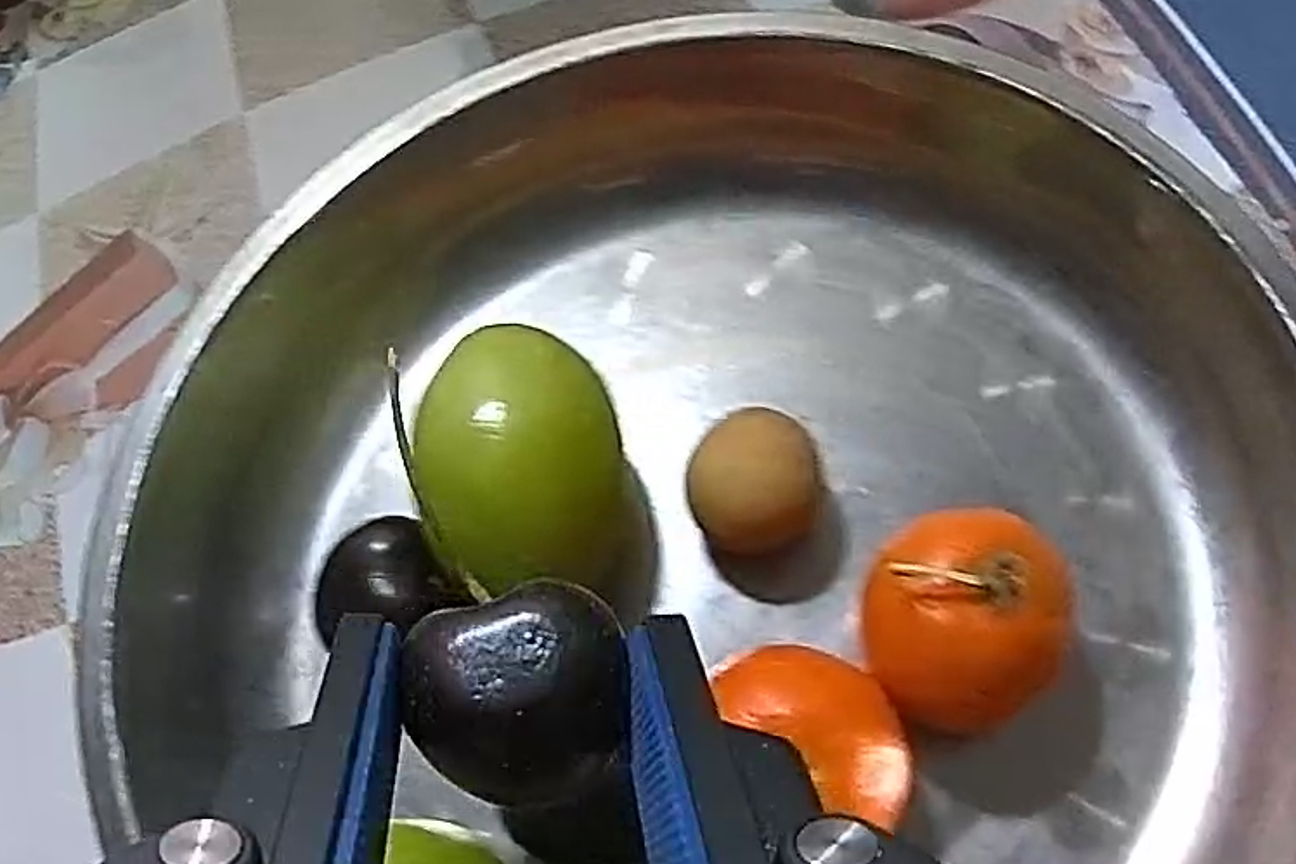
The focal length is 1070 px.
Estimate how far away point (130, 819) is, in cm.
16.4
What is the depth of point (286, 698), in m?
0.198
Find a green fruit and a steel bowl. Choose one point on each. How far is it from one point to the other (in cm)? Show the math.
Green fruit: at (517, 459), depth ≈ 17.5 cm
Steel bowl: at (1270, 295), depth ≈ 15.7 cm
Offset across the image ≈ 14.1 cm
Depth offset = 17.5 − 15.7 = 1.8 cm
Total distance = √(offset across the image² + depth offset²) = √(14.1² + 1.8²) = 14.2 cm
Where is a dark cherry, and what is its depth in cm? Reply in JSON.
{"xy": [508, 688], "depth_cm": 11.3}
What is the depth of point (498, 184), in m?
0.226
